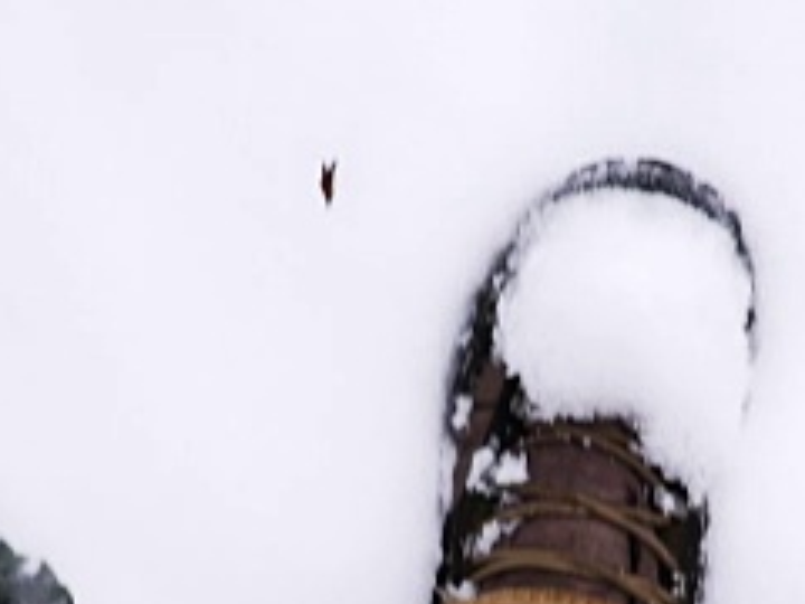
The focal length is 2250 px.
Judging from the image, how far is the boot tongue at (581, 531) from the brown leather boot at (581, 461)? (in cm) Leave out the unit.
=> 3.1
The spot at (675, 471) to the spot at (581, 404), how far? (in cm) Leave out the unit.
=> 4.8
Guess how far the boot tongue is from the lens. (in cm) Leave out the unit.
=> 87.5
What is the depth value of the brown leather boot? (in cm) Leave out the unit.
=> 89.0
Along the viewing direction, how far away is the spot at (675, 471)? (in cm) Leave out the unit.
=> 87.6
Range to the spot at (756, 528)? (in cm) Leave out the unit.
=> 86.2
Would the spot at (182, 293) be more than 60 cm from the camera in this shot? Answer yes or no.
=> yes
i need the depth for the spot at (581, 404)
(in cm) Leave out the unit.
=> 89.2
